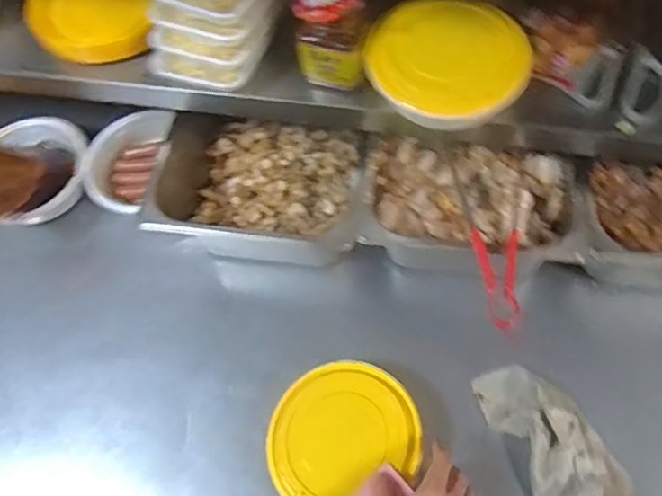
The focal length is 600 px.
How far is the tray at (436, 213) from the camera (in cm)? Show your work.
Edges: (364, 199), (574, 221)
True span ≈ 27.2 cm
Span in the image = √((574 - 364)² + (221 - 199)²) = 211 px
Depth = focal length · true span / span in the image = 600 · 27.2 / 211 = 77.3 cm
